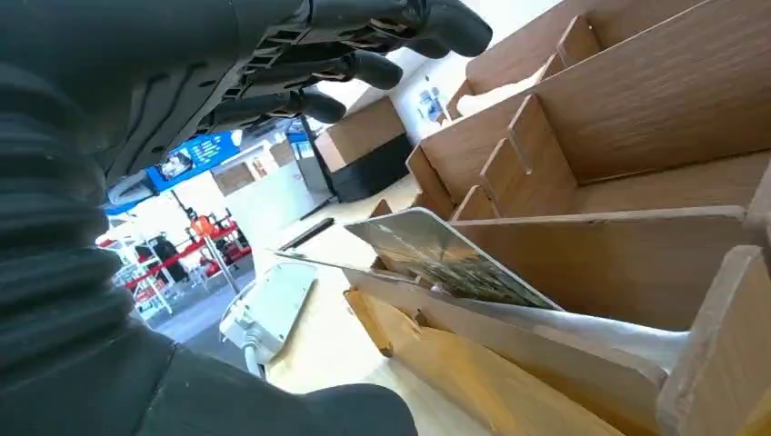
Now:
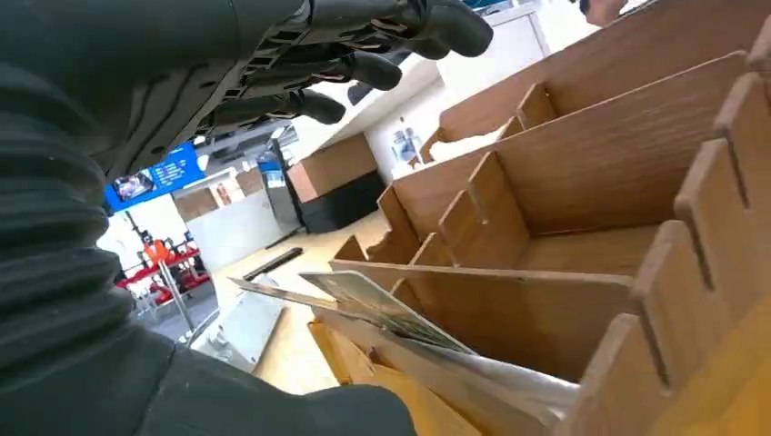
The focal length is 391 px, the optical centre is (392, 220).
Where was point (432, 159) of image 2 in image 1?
[460, 115]
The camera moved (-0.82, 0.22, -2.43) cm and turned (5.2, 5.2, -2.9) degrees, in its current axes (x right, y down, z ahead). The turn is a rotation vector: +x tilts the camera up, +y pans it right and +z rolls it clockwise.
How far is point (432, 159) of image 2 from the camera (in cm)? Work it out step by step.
Match in image 1: (460, 115)
Lens distortion: small
Without the rotation = (460, 115) rotated by (-5.2, -5.2, 2.9) degrees = (427, 156)
Disparity in x = 427 - 432 = -5 px, too small to triangulate
Estimated depth ~ 30.5 cm
